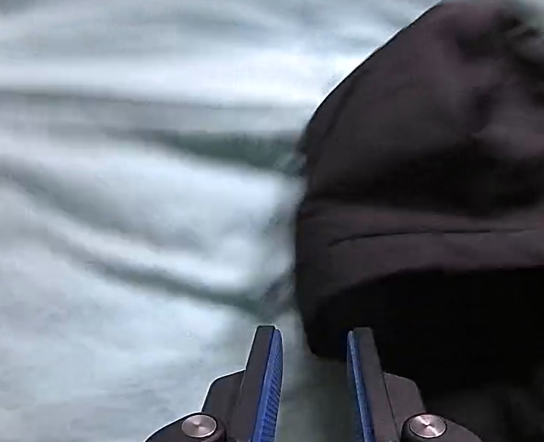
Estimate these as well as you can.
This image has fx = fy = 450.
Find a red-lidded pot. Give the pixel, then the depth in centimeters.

The camera can't see the red-lidded pot from here.

